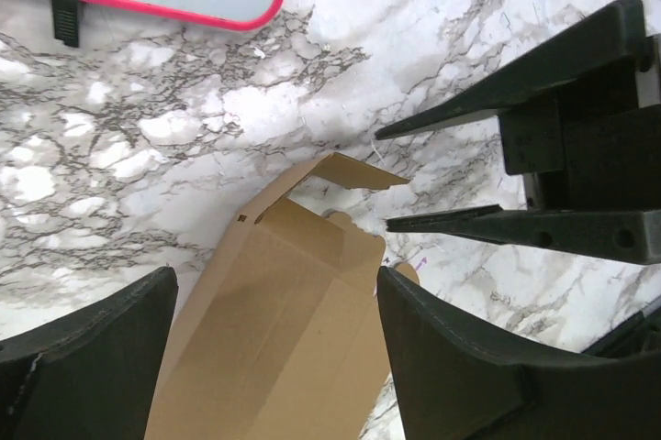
measured fingertip distance to the cardboard at (273, 373): 0.08 m
